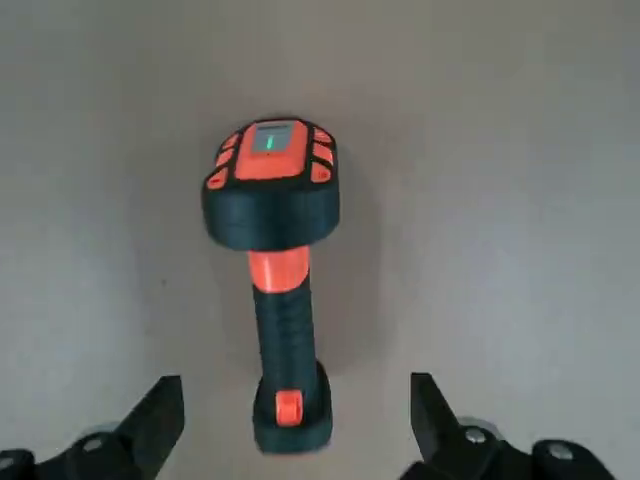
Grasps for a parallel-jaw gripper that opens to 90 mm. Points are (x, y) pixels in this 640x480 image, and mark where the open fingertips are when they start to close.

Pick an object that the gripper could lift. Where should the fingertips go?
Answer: [[194, 204], [351, 173]]

